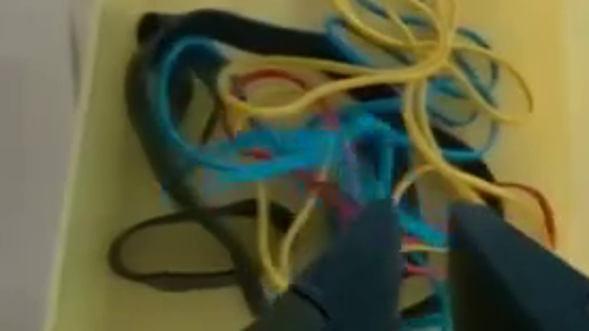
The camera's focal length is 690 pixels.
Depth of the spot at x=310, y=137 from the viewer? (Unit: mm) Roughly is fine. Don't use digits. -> Two hundred seventeen millimetres.
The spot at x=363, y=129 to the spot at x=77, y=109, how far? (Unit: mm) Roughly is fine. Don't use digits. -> Ninety-one millimetres.
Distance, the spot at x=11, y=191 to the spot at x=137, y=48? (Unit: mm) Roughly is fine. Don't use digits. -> Fifty-nine millimetres.
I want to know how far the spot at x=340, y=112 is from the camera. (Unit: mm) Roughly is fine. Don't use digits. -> Two hundred twenty-four millimetres.
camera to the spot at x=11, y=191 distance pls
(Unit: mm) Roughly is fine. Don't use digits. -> Two hundred twenty-two millimetres.
